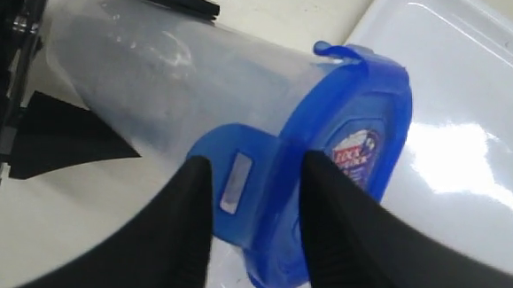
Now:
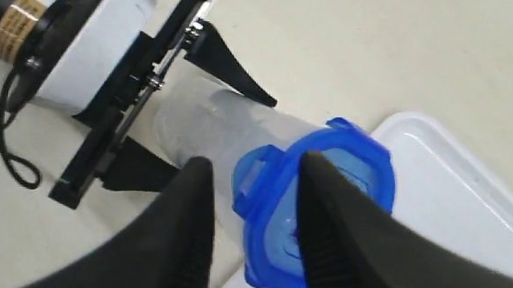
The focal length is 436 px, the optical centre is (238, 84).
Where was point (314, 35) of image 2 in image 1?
out of view
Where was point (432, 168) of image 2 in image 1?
[448, 41]
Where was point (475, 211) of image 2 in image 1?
[506, 83]
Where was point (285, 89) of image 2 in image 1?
out of view
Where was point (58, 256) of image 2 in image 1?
[3, 249]
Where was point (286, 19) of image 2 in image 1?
out of view
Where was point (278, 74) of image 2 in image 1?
out of view
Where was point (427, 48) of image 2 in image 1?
out of view
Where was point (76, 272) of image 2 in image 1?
on the gripper
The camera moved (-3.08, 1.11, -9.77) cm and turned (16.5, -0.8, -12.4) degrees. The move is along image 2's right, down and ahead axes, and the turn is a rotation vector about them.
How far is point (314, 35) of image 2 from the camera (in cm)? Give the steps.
Match in image 1: out of view, so can't triangulate
Estimated depth ~ 39.8 cm
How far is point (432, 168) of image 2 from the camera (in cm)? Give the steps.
Match in image 1: (448, 41)
Lens distortion: small
Corrected for the turn = (448, 41) rotated by (-16.5, 0.8, 12.4) degrees = (452, 216)
Disparity in y = 216 - 168 = 48 px
Pixels from centre = 216 - 84 = 132 px
Depth = (focal length * move down - pixels from centre * move ahead) / disparity = (436 * 1.11 - 132 * (-9.77)) / 48 = (483.96 - (-1289.64)) / 48 = 1773.6 / 48 = 36.9 cm
